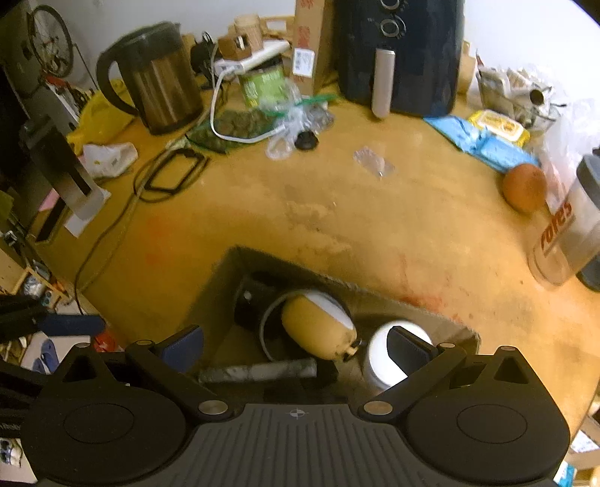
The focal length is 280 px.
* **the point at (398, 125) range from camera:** 47.4 cm.
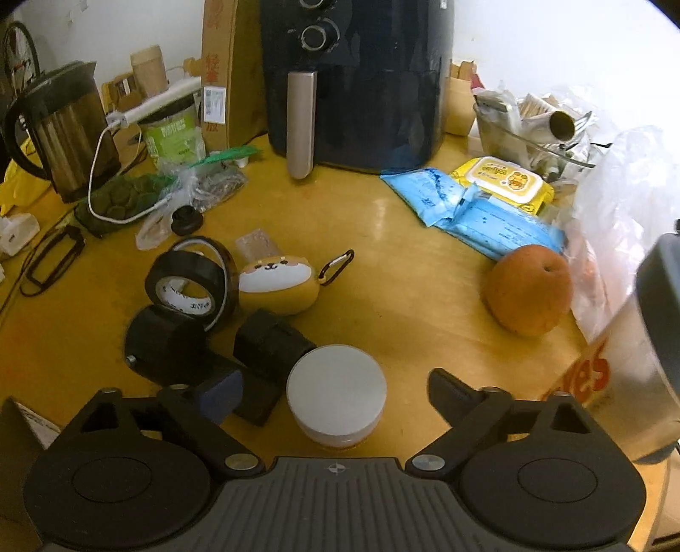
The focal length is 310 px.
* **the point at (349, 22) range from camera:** 25.3 cm.
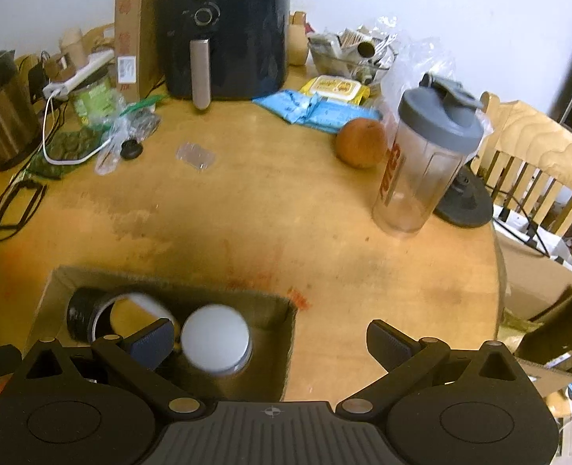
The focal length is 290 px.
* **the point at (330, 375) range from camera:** 25.8 cm.
